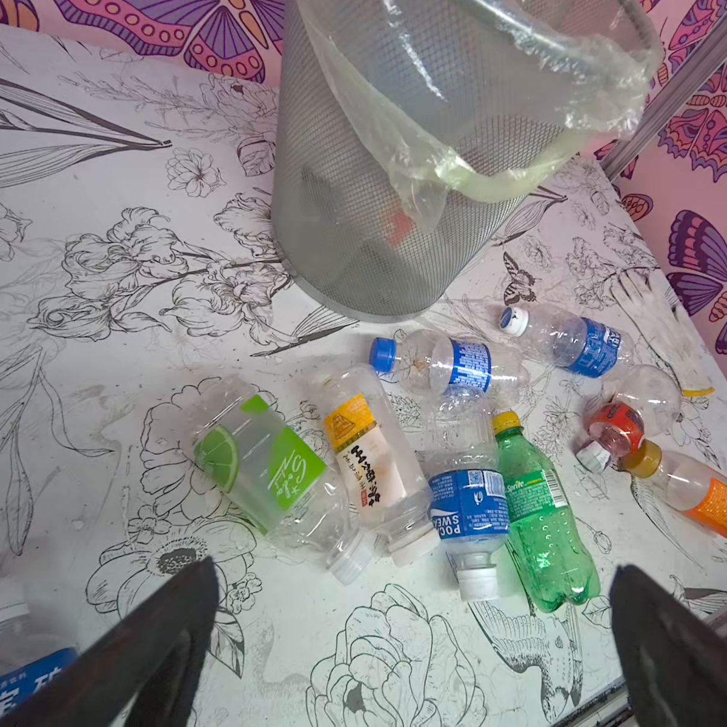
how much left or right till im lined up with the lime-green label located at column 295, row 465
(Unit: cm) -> Left 8.4 cm.
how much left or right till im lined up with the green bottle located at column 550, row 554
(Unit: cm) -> Right 11.2 cm.
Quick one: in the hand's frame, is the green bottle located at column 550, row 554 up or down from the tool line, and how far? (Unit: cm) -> Down 20.1 cm.
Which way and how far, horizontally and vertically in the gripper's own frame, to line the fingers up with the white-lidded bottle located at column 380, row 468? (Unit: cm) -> Left 2.7 cm; down 12.8 cm.
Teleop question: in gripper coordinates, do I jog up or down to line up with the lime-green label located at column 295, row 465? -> Down.
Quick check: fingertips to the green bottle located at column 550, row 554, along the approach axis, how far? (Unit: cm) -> About 17.0 cm.
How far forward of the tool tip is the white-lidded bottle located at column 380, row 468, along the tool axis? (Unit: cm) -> About 18.5 cm.
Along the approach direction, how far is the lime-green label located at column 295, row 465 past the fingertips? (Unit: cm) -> About 16.0 cm.
